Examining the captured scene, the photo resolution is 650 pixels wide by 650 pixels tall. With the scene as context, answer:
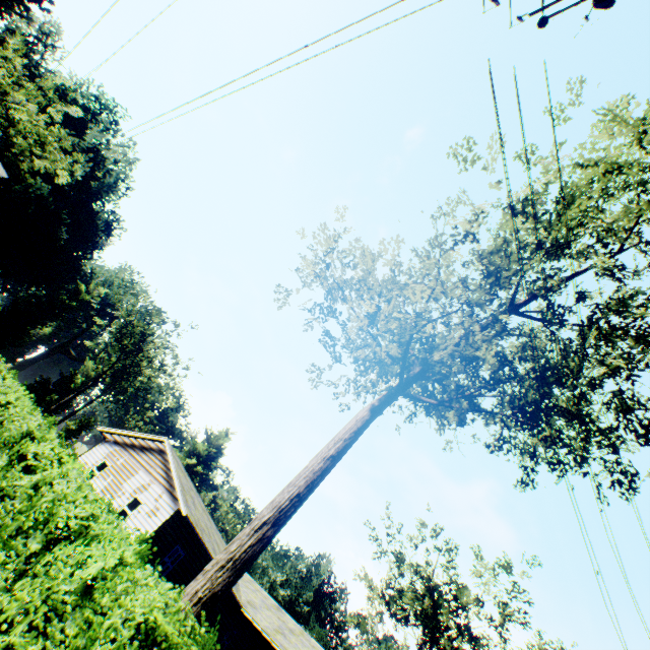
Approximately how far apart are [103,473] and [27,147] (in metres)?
40.3

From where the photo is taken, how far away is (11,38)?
4972cm

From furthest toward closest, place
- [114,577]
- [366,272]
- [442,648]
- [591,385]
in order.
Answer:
1. [442,648]
2. [366,272]
3. [591,385]
4. [114,577]

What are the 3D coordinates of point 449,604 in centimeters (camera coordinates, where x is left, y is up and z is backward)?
(-1132, -2546, -2958)

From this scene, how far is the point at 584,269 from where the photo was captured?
11.0m

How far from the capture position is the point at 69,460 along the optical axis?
6.27m

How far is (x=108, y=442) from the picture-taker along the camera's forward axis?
77.4ft

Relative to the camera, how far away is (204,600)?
589 cm

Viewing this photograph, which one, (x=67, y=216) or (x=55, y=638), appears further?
(x=67, y=216)

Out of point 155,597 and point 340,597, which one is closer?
point 155,597

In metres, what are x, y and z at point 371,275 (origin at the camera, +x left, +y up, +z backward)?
(-2.33, 2.49, -16.41)

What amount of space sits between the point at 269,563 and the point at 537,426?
250ft

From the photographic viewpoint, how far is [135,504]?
2617 cm

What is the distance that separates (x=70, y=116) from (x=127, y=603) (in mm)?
75165

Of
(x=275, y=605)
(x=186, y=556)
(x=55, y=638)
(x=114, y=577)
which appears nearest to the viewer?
(x=55, y=638)

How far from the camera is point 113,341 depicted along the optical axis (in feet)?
183

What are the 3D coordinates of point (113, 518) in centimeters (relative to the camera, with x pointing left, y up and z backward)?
(300, -274, -461)

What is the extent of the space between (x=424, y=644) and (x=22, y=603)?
4382 cm

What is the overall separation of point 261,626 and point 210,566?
1995 cm

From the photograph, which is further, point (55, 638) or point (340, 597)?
point (340, 597)

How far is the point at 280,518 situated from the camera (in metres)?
7.19

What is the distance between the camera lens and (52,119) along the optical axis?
51.2 meters

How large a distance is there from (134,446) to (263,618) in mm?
14411
